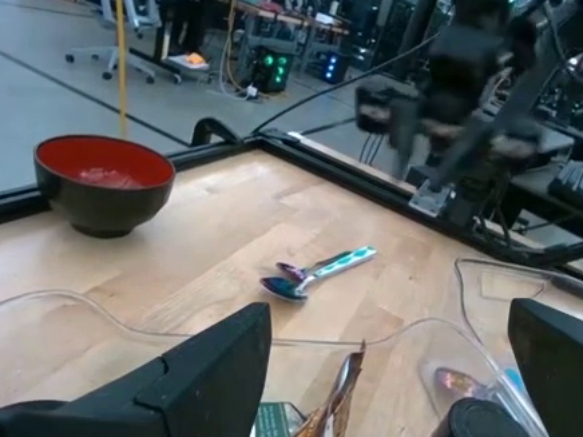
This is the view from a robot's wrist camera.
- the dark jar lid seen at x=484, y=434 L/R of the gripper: right
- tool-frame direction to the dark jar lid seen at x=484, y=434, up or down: down
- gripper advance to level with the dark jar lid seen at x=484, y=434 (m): 0.06
